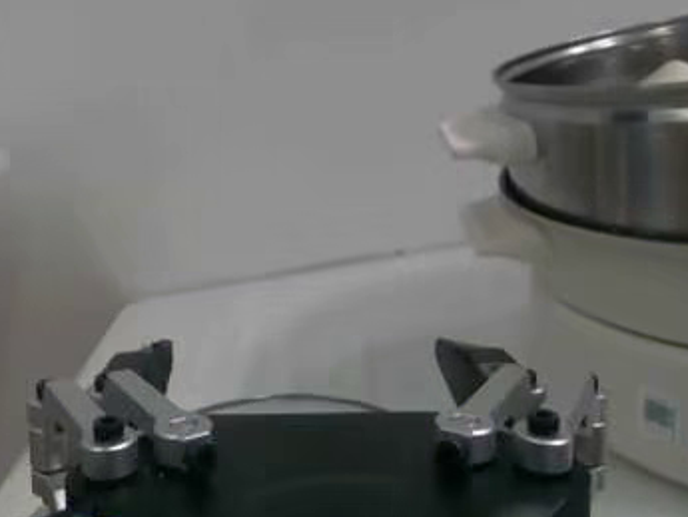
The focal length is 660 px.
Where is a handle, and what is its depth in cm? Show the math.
Pixel: (489, 136)
Edges: (443, 135), (535, 135)
Size in the image = 535 - 443 = 92 px
Physical size ≈ 5.5 cm
Distance = focal length · physical size / size in the image = 660 · 5.5 / 92 = 39.5 cm
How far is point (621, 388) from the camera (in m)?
0.351
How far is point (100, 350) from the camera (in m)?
0.665
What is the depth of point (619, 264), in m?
0.328
